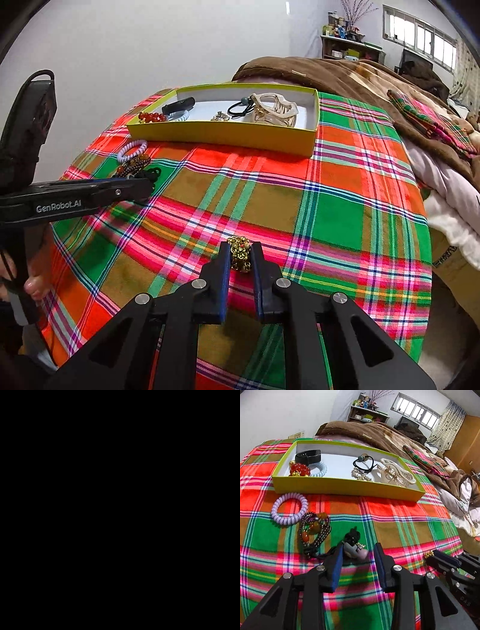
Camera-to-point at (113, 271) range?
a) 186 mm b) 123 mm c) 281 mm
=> b
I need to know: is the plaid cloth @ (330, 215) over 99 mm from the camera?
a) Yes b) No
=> a
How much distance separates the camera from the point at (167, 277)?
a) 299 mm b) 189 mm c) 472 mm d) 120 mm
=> d
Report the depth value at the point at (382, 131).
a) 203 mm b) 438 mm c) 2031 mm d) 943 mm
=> a
